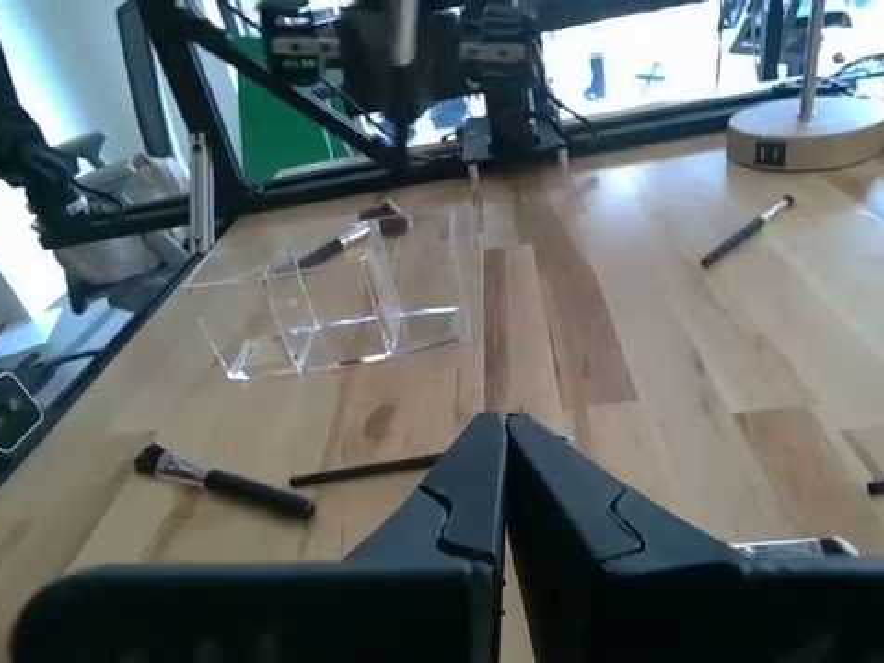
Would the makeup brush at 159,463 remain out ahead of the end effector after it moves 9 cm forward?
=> Yes
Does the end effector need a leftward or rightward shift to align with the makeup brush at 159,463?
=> Left
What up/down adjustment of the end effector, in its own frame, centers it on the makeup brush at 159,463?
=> 14.4 cm down
